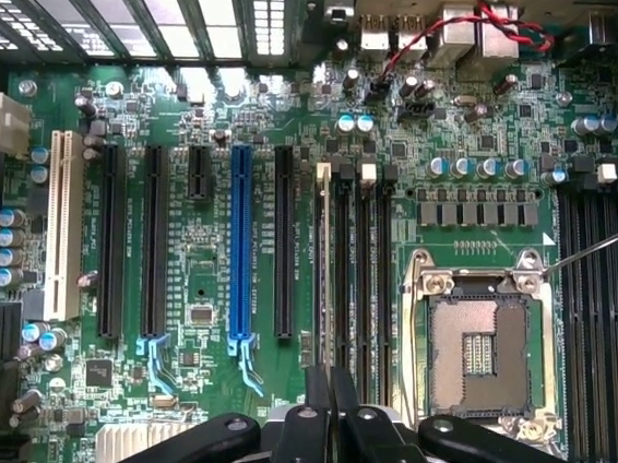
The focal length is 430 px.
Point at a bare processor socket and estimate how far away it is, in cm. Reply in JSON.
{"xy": [482, 346], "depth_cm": 21.0}
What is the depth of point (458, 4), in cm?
19.3
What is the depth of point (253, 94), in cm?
21.6
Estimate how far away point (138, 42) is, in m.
0.20
